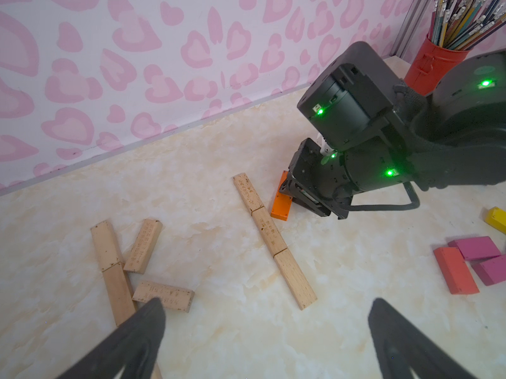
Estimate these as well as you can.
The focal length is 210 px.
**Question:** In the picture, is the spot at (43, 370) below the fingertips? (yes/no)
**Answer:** Yes.

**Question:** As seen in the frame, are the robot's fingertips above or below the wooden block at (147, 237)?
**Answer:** Below.

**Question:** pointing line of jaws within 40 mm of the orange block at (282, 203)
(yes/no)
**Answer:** No.

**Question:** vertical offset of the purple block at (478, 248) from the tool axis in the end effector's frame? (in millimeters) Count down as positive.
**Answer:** 134

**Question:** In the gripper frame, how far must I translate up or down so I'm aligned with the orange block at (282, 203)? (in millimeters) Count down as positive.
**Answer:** 96

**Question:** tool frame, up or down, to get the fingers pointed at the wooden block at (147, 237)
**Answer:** down

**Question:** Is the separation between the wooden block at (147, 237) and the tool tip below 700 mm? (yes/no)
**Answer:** Yes.

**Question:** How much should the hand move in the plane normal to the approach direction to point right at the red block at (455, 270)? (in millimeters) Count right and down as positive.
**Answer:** 272, 148

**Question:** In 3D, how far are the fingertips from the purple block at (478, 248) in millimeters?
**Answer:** 397

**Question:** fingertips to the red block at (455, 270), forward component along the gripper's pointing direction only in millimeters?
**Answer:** 159

